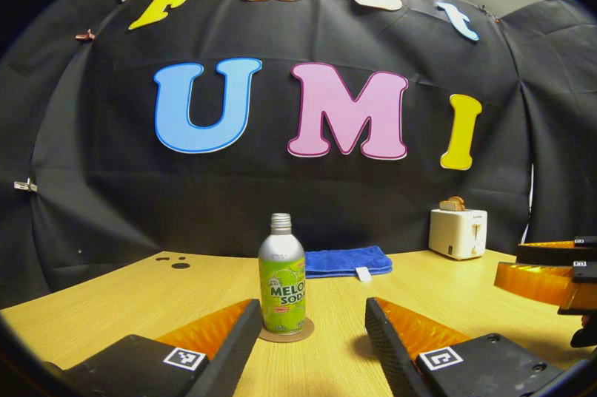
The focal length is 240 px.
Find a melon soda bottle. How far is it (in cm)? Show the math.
Pixel: (281, 274)
Opposite edges: (259, 274), (305, 273)
Apparent size = √((305 - 259)² + (274 - 273)²) = 46 px
Physical size ≈ 5.5 cm
Depth = focal length × physical size / apparent size = 240 × 5.5 / 46 = 28.7 cm
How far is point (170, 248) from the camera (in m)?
0.58
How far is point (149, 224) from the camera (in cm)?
55.8
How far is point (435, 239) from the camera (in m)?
0.68
